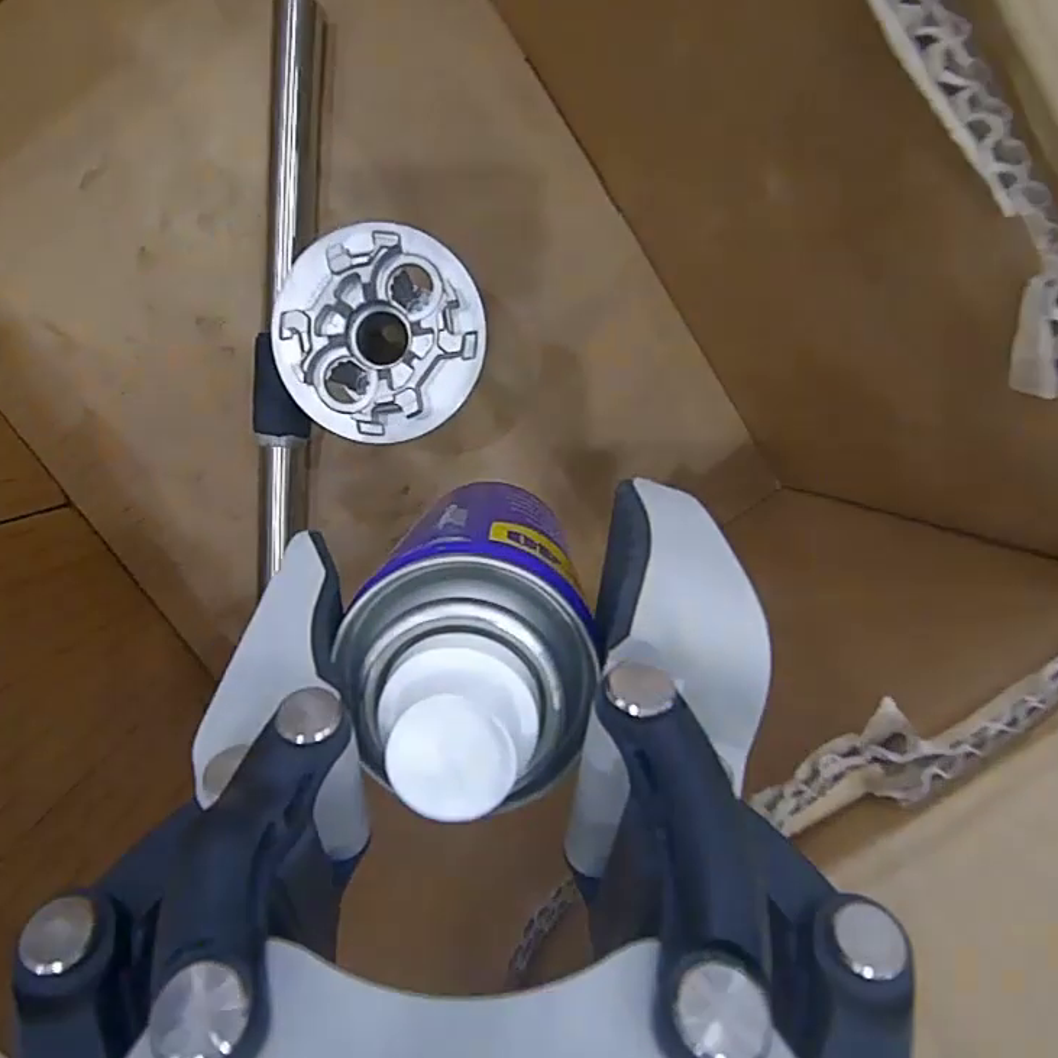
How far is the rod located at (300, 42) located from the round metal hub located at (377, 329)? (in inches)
about 4.3 inches
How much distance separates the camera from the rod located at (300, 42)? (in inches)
about 8.6 inches
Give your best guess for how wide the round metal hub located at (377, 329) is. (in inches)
about 2.3 inches
